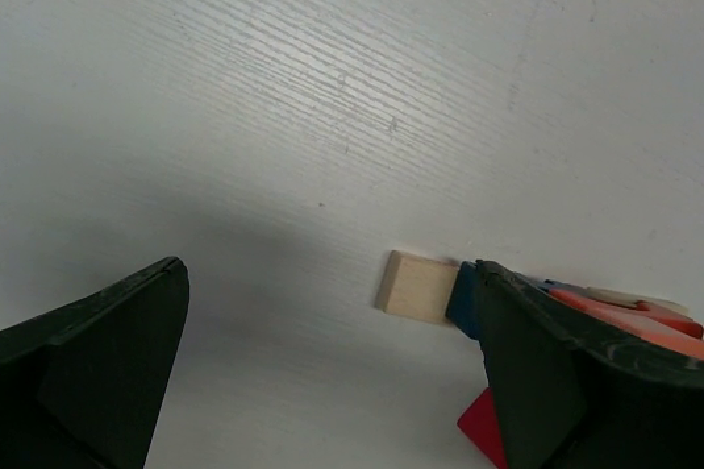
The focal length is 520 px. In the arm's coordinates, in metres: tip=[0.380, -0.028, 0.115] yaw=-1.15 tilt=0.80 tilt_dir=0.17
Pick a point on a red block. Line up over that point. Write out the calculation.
Red block: at (478, 422)
Where the gripper would land: (284, 223)
Error right in the image ≈ 0.104 m
Error up in the image ≈ -0.113 m
Image right, in the arm's axes = (cos(yaw), sin(yaw)) = (cos(-1.15), sin(-1.15)) = (0.408, -0.913)
Image up, in the arm's axes = (-sin(yaw), cos(yaw)) = (0.913, 0.408)
Move = error right × image right + error up × image up = 0.104 × (0.408, -0.913) + (-0.113) × (0.913, 0.408) = (-0.061, -0.141) m
New position = tip + move = (0.380, -0.028) + (-0.061, -0.141) = (0.319, -0.169) m
Distance to move = √((-0.061)² + (-0.141)²) = 0.154 m
Lined up before moving (within 0.02 m)? 0.154 ≥ 0.02, so no
